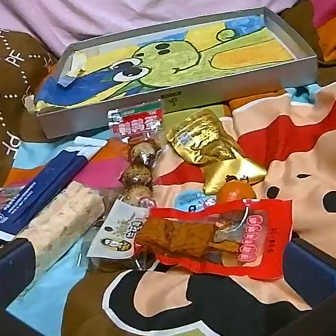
Question: Depth estimate for the spot at (10, 282), please. (in inches)
Answer: 4.1 inches

Question: Estimate the distance from the camera to the gold packet @ (206, 140). (in inches)
Answer: 15.8 inches

Question: From where this photo was taken, how far away is the spot at (46, 233) in inches?
Answer: 12.9 inches

Question: Could you figure out which of the spot at (80, 119) and the spot at (286, 150) is farther away?
Answer: the spot at (80, 119)

Question: Verify: the spot at (109, 78) has smaller depth from the camera than the spot at (211, 329). (Y/N)
Answer: N

